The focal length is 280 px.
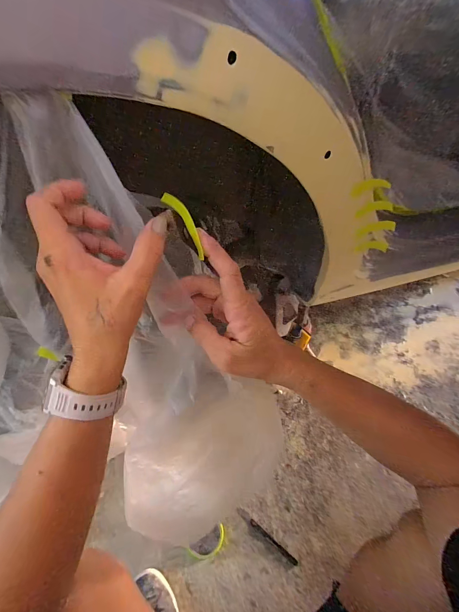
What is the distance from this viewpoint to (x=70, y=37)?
0.671 feet

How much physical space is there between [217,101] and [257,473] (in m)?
0.395

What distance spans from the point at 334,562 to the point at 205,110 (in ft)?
2.868

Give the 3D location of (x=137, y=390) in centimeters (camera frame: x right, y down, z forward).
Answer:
(-15.2, 14.0, 46.0)

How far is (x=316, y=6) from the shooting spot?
33.7 cm

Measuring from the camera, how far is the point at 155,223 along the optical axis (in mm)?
233

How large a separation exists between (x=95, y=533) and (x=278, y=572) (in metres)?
0.442

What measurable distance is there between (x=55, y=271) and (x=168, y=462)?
33.3 cm

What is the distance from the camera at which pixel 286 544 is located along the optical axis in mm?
644

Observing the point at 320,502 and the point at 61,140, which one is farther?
the point at 320,502

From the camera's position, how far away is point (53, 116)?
22.9cm

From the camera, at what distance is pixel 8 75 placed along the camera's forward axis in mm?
205

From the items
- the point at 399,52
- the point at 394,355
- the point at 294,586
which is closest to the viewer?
the point at 399,52

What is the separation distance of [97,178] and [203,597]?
0.821 metres

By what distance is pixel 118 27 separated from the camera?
20.8cm

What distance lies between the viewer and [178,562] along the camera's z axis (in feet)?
2.093

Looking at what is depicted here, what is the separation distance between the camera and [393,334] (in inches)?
39.89

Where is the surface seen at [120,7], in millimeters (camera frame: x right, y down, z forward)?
(-80, -218, 203)

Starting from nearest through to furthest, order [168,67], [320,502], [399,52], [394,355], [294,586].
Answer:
[168,67] → [399,52] → [294,586] → [320,502] → [394,355]

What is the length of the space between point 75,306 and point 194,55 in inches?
8.94

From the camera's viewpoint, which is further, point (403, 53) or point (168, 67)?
point (403, 53)

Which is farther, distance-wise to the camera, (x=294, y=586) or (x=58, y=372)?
(x=294, y=586)

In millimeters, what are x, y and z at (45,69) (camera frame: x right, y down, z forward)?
(-139, -179, 210)
